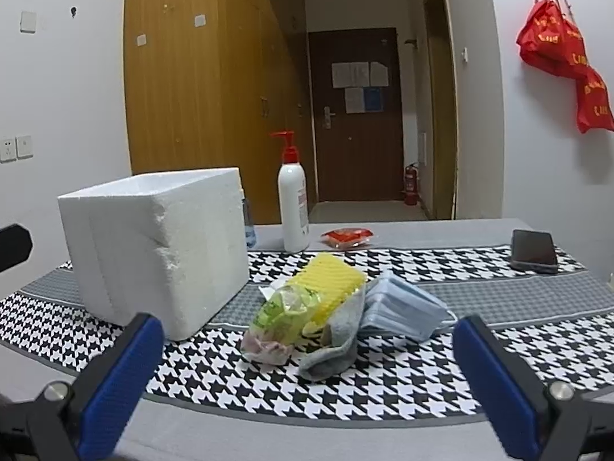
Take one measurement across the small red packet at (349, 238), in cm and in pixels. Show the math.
Real size ≈ 8.3 cm
Edges: (322, 238), (369, 238)
Apparent size = 369 - 322 = 47 px
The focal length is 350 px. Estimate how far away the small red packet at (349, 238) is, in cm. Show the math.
Depth = focal length * real size / apparent size = 350 * 8.3 / 47 = 61.8 cm
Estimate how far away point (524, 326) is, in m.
0.309
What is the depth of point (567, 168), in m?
1.245
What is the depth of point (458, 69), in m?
1.867
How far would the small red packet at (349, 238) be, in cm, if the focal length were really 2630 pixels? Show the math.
Depth = focal length * real size / apparent size = 2630 * 8.3 / 47 = 464.4 cm
